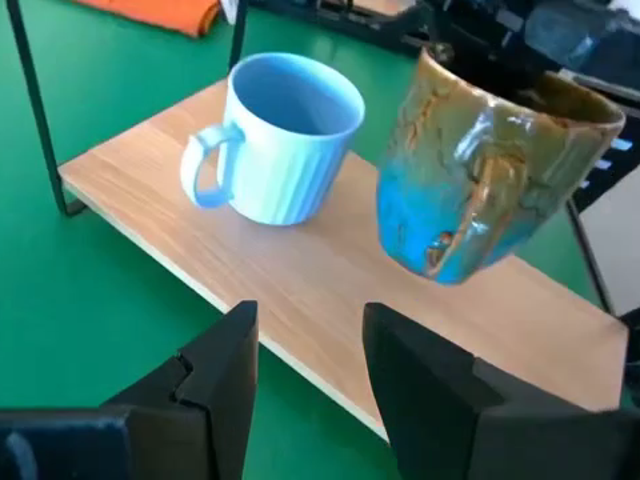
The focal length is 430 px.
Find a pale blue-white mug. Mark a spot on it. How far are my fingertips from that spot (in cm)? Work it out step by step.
Where the fingertips would meet: at (313, 320), depth ≈ 11.0 cm
Pale blue-white mug: at (276, 140), depth ≈ 25.1 cm
Forward = object depth - fingertip depth = 25.1 - 11.0 = 14.1 cm
Right of the fingertips ≈ -0.8 cm
Down from the fingertips ≈ -8.0 cm
Distance = sqrt(forward^2 + right^2 + down^2) = sqrt(14.1^2 + (-0.8)^2 + (-8.0)^2) = 16.2 cm
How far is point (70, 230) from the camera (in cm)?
36.3
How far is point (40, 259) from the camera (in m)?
0.34
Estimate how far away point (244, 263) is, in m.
0.29
